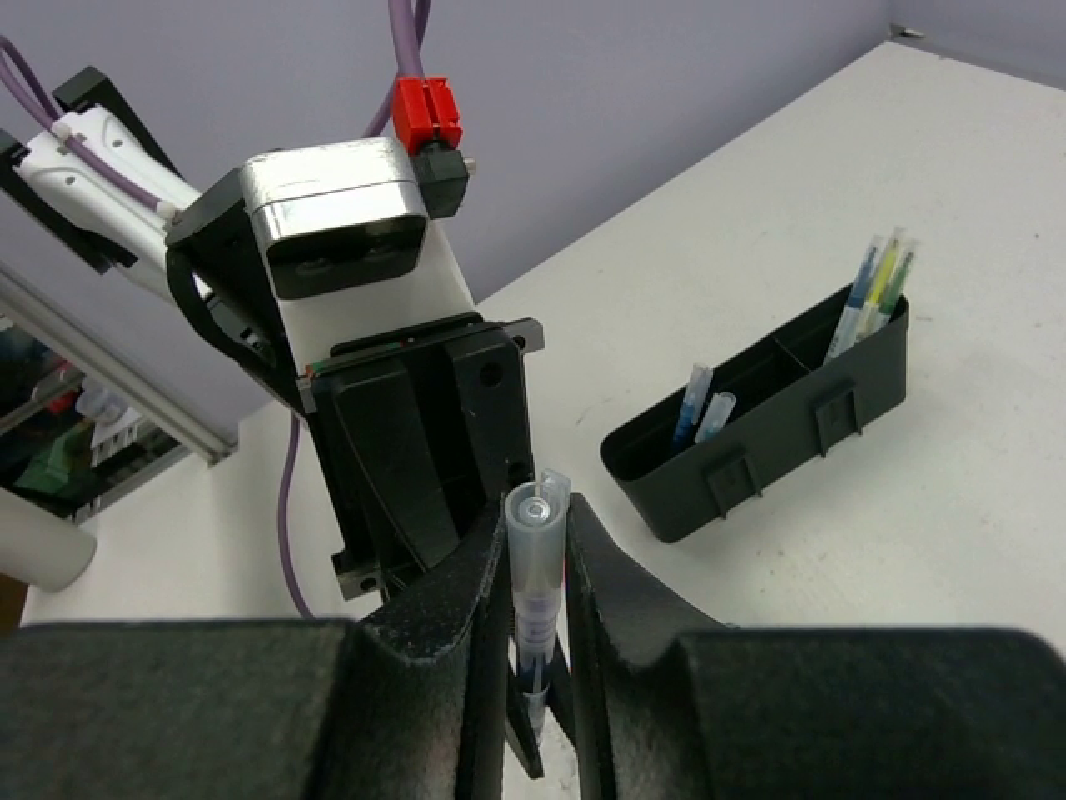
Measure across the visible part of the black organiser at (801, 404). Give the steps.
Actual size: about 22.7 cm
Edge pixels: (630, 497), (907, 326)
Size in pixels = sqrt((907 - 630)^2 + (497 - 326)^2) = 326 px
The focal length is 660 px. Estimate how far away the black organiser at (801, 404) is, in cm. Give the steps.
Depth = focal length * actual size / size in pixels = 660 * 22.7 / 326 = 46.0 cm
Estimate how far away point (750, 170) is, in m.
0.77
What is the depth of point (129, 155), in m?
0.37
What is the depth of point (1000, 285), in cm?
54.2
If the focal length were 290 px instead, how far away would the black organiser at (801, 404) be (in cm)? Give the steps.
Depth = focal length * actual size / size in pixels = 290 * 22.7 / 326 = 20.2 cm
